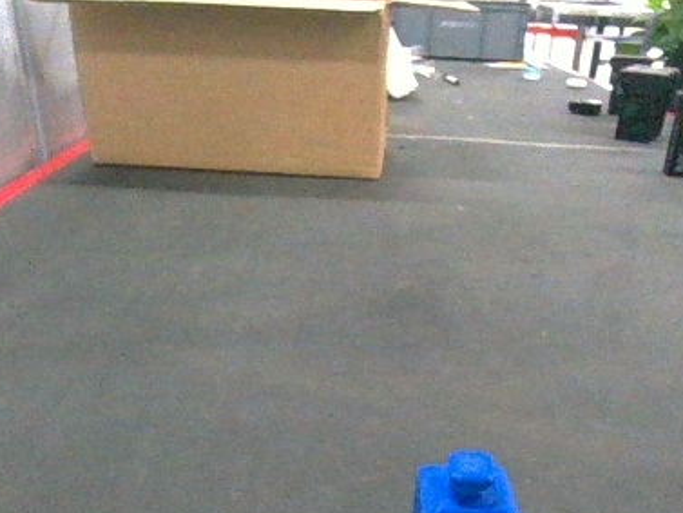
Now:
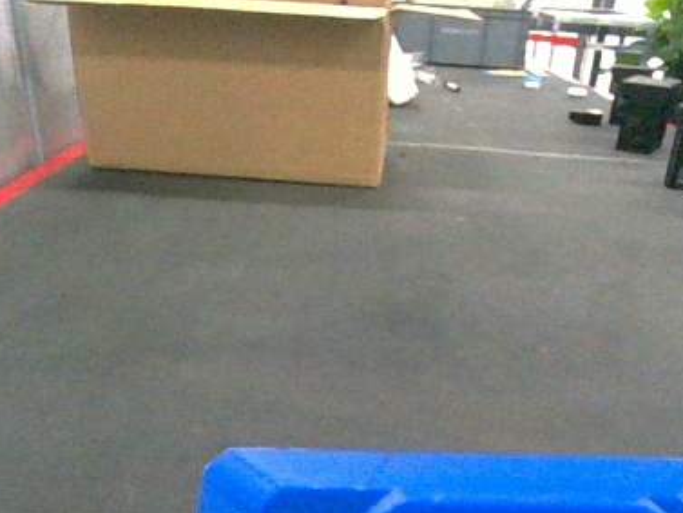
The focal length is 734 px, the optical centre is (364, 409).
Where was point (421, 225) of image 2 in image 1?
[421, 215]
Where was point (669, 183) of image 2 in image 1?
[668, 171]
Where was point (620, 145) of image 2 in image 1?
[619, 134]
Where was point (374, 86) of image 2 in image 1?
[373, 79]
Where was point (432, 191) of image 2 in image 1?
[432, 182]
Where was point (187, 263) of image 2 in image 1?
[191, 255]
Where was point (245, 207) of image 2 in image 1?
[247, 200]
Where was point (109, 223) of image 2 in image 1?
[114, 218]
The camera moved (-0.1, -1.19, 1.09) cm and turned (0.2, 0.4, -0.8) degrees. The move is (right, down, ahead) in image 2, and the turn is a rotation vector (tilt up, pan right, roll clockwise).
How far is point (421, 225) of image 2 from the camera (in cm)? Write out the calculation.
In image 1: (421, 215)
Lens distortion: small
Without the rotation = (421, 215) rotated by (-0.2, -0.4, 0.8) degrees = (418, 219)
Disparity in y = 219 − 225 = -6 px, too small to triangulate
Depth ≈ 98.0 cm
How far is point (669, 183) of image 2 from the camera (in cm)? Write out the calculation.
In image 1: (668, 171)
Lens distortion: small
Without the rotation = (668, 171) rotated by (-0.2, -0.4, 0.8) degrees = (665, 179)
Disparity in x = 665 − 669 = -4 px, too small to triangulate
Depth ≈ 124.9 cm
